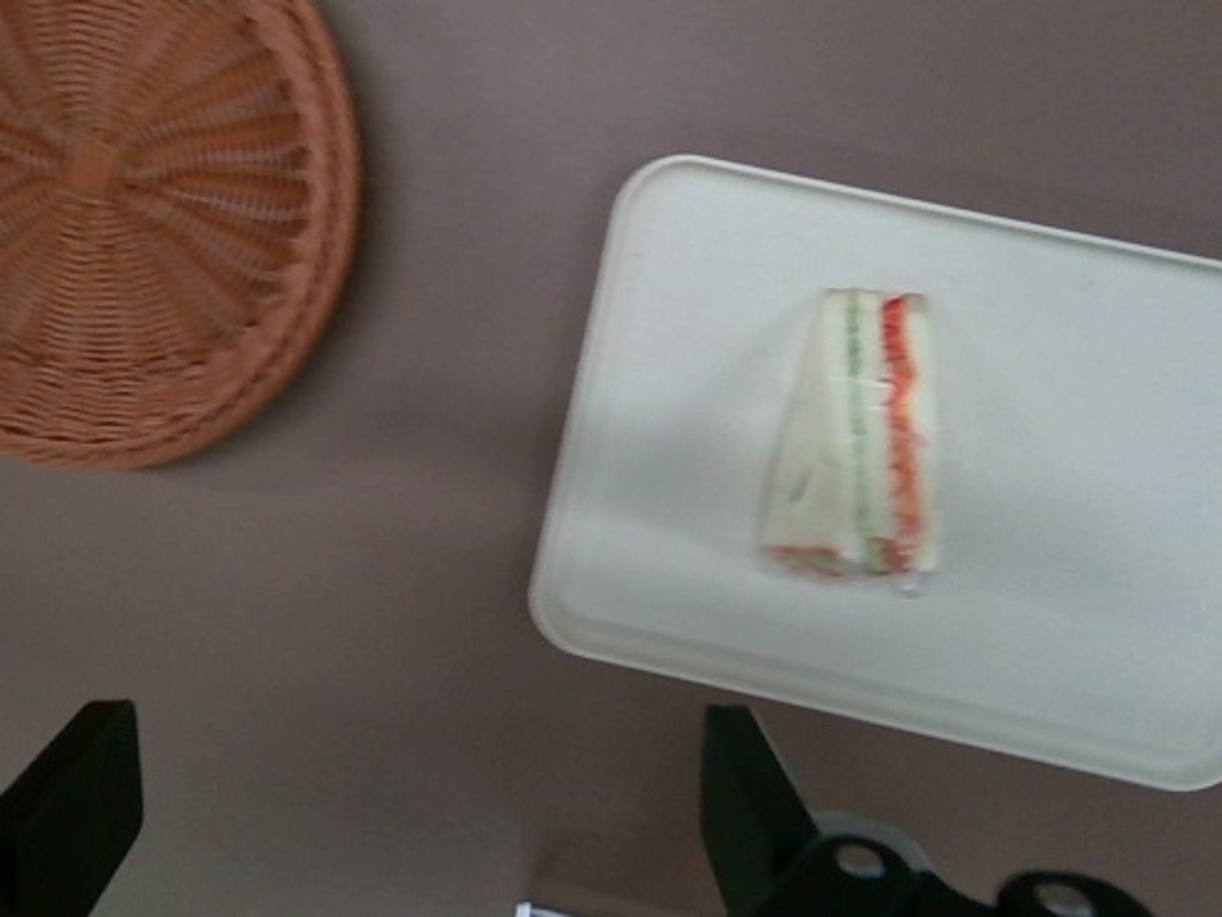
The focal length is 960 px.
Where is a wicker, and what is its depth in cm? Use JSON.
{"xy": [67, 126], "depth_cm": 49.1}
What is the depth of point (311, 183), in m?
0.44
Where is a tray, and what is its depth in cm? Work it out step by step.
Position in the image: (1092, 629)
Opposite edges: (887, 723), (994, 220)
Size in pixels = sqrt((994 - 887)**2 + (723 - 220)**2) = 514 px
Real size ~ 26.5 cm
Depth = focal length * real size / size in pixels = 960 * 26.5 / 514 = 49.5 cm
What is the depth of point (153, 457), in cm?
47.5
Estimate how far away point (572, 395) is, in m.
0.50
